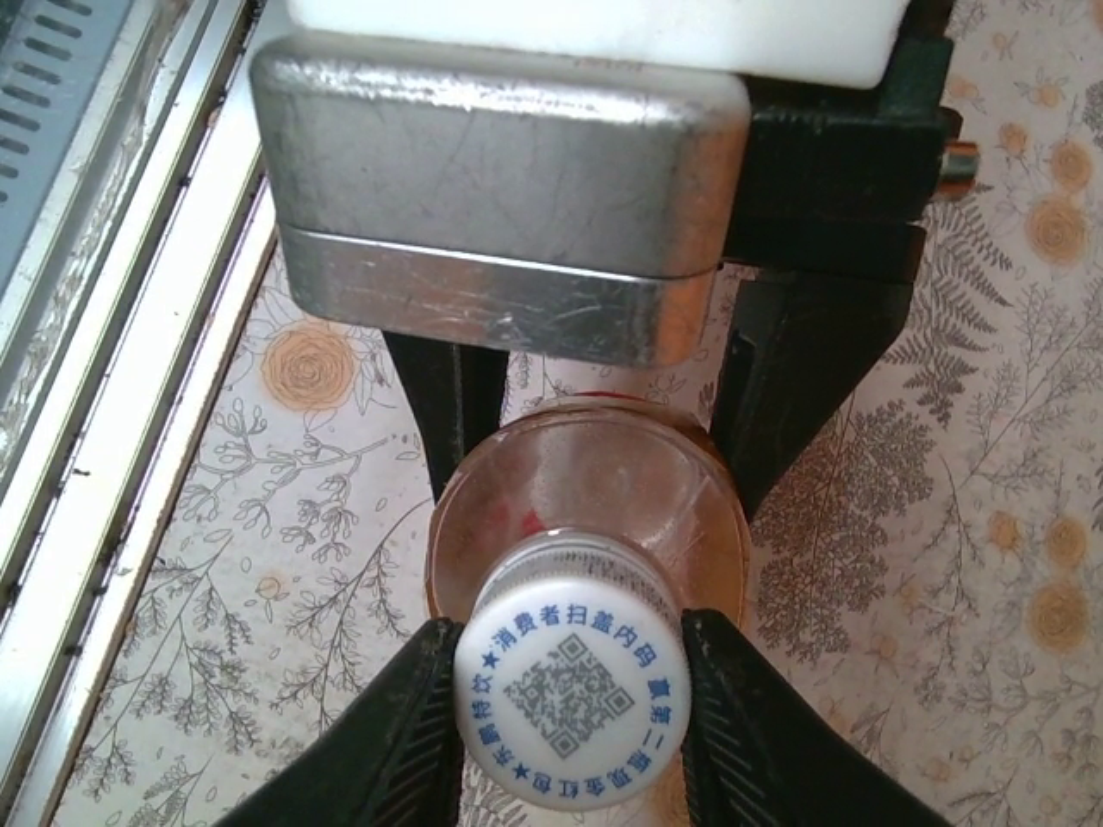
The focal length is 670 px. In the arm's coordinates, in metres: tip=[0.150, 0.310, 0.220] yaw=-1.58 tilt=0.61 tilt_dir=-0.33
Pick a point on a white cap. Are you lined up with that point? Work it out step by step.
White cap: at (573, 672)
Spot straight below the gripper: (568, 644)
Gap right in the picture ≈ -0.002 m
Gap up in the picture ≈ 0.000 m
Picture right, in the arm's axes = (cos(yaw), sin(yaw)) = (cos(-1.58), sin(-1.58)) = (-0.009, -1.000)
Picture up, in the arm's axes = (-sin(yaw), cos(yaw)) = (1.000, -0.009)
Move = gap right · picture right + gap up · picture up = -0.002 · (-0.009, -1.000) + 0.000 · (1.000, -0.009) = (0.000, 0.002) m
Target = tip + move = (0.150, 0.310) + (0.000, 0.002) = (0.150, 0.312) m
Length of the move = √(0.000² + 0.002²) = 0.002 m
Lined up (within 0.02 m)? 0.002 < 0.02, so yes
